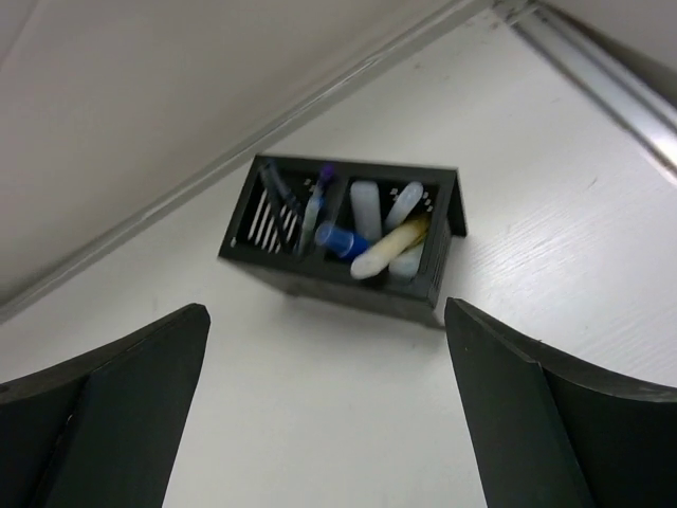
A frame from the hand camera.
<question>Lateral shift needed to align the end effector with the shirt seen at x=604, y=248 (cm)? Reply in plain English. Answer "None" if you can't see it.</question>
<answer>None</answer>
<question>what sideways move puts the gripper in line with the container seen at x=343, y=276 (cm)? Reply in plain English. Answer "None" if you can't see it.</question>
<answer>To line the gripper up with the container seen at x=343, y=276, it needs to move 0.8 centimeters to the right.</answer>
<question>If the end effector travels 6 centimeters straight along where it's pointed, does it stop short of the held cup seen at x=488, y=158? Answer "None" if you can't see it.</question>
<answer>None</answer>
